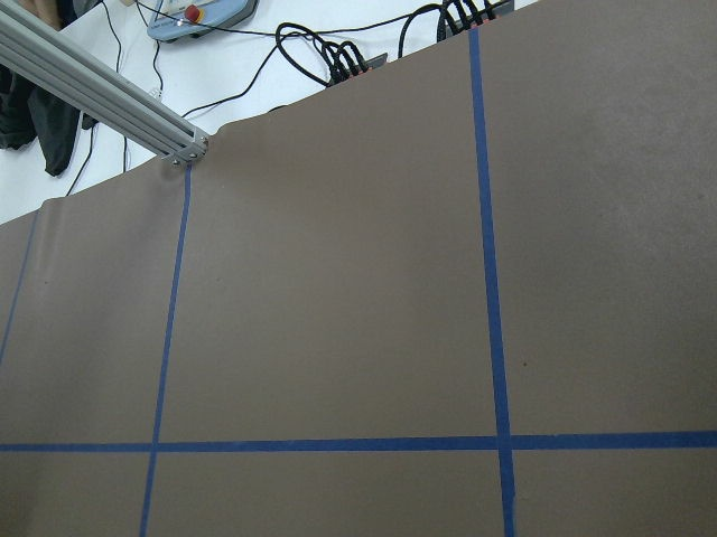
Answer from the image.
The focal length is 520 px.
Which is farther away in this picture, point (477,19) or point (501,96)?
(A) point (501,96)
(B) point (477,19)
(B)
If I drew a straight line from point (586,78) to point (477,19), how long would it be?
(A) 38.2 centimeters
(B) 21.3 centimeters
(B)
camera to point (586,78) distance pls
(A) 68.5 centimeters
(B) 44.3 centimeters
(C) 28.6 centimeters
(B)
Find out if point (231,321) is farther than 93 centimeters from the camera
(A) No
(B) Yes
(A)
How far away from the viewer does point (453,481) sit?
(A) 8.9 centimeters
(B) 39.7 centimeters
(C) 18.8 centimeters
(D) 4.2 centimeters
(B)
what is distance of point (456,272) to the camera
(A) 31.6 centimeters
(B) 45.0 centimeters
(B)
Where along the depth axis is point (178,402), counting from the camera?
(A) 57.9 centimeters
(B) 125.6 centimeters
(A)
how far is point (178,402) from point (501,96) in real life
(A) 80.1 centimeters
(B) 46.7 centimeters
(B)
